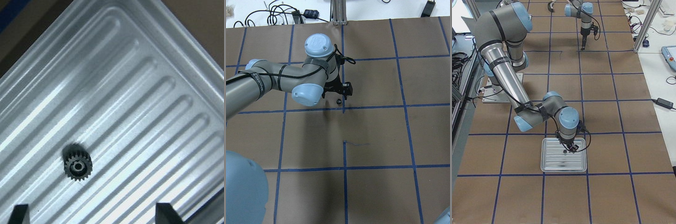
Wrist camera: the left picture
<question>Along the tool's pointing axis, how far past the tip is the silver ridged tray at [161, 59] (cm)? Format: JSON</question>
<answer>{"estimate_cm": 6.3}</answer>
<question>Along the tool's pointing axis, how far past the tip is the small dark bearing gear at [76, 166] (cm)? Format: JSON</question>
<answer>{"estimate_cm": 6.4}</answer>
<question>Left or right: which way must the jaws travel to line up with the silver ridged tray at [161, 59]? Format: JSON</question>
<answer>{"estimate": "right"}</answer>
